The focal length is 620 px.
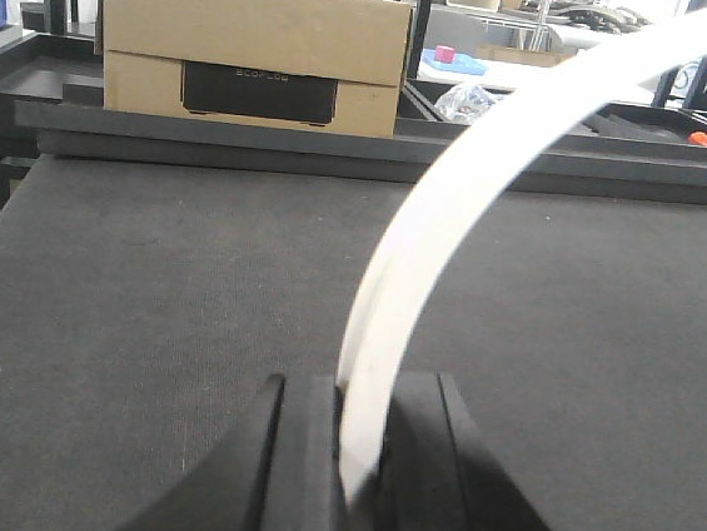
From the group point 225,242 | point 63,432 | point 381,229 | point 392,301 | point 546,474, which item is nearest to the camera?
point 392,301

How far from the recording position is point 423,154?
1.039m

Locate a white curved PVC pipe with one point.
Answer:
(463, 204)

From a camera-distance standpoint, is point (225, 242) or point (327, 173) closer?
point (225, 242)

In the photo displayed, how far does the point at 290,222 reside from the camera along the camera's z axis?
34.05 inches

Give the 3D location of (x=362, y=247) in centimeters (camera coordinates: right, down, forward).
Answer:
(1.2, -2.4, 83.2)

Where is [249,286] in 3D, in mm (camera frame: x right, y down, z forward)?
(-118, 24, 703)

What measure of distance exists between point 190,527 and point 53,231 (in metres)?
0.763

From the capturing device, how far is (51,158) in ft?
3.076

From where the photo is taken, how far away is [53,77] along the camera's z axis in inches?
59.14

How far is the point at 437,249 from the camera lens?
0.305 ft

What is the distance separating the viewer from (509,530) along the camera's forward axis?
7.4 cm

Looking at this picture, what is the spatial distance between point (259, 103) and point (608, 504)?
29.17 inches

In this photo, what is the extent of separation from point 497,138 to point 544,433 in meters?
0.525

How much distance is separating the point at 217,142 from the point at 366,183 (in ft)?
0.830

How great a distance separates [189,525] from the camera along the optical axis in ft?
0.232

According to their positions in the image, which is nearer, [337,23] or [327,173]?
[337,23]

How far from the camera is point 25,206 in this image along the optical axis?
79.3 cm
